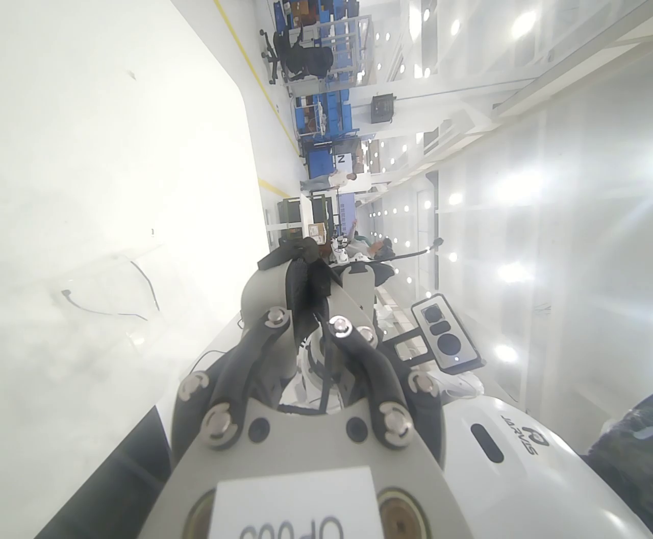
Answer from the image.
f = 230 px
Depth check: which is nearer the camera, the spot at <507, 318> or the spot at <66, 409>?
[a] the spot at <507, 318>
[b] the spot at <66, 409>
b

Depth check: which is nearer the camera, the spot at <519, 295> or the spot at <393, 41>?
[a] the spot at <393, 41>
[b] the spot at <519, 295>
b

Depth check: which is nearer the camera, the spot at <132, 147> or the spot at <520, 306>?
[a] the spot at <132, 147>
[b] the spot at <520, 306>
a

Could you estimate how far the spot at <171, 42> is from the camera?
[a] 0.1 metres
[b] 0.4 metres
[c] 0.2 metres
[d] 0.7 metres
b

Please give distance of the spot at <132, 147> from the spot at <507, 318>.
[a] 2.2 metres
[b] 1.4 metres
[c] 5.4 metres
[d] 3.5 metres
c

The spot at <519, 295> to the spot at <520, 306>, how far?
0.2 metres

